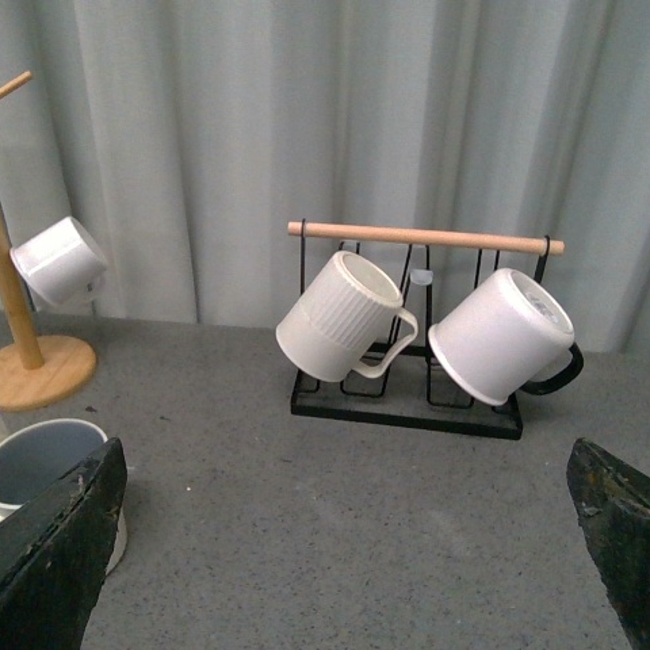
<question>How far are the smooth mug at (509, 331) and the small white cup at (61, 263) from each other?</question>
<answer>16.3 inches.</answer>
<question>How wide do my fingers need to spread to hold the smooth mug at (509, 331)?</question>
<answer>4.3 inches.</answer>
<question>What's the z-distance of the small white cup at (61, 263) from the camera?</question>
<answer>20.6 inches.</answer>
